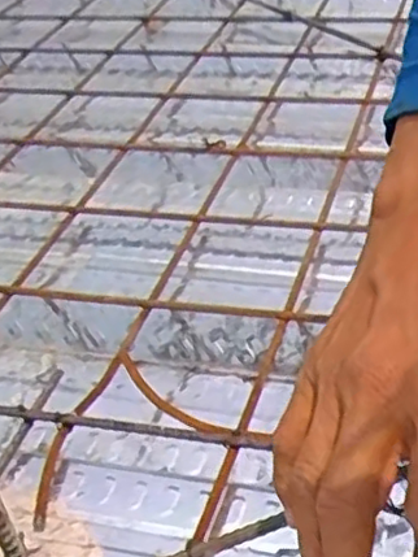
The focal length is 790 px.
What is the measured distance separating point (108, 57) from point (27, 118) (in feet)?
0.516

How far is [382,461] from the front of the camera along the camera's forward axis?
28.2 centimetres

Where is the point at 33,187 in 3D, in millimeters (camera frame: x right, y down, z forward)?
(-230, -119, 1088)

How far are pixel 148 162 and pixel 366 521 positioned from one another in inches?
31.65

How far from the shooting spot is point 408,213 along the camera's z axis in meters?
0.327

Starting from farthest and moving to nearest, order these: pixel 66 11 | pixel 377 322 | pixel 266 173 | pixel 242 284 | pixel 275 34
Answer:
pixel 66 11 → pixel 275 34 → pixel 266 173 → pixel 242 284 → pixel 377 322

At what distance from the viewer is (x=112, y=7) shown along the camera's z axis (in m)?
1.399

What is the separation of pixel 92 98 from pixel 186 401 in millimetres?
543

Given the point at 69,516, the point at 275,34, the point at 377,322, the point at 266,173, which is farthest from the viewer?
the point at 275,34

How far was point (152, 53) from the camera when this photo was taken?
125.0cm

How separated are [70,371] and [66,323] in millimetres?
60

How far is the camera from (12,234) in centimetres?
93.3

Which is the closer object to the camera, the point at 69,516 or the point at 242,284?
the point at 69,516

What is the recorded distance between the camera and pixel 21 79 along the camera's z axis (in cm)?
127.5

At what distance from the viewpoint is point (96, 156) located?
105.1cm

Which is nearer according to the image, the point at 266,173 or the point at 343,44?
the point at 266,173

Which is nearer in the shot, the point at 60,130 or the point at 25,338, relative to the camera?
the point at 25,338

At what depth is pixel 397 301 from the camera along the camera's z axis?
30.6 cm

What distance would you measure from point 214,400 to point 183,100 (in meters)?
0.499

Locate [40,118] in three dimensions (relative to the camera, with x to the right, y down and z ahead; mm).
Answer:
(-229, -219, 1140)

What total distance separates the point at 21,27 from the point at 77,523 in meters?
1.031

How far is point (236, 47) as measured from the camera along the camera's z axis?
49.31 inches

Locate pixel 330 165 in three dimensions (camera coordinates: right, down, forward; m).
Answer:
(0.146, -0.134, 0.941)
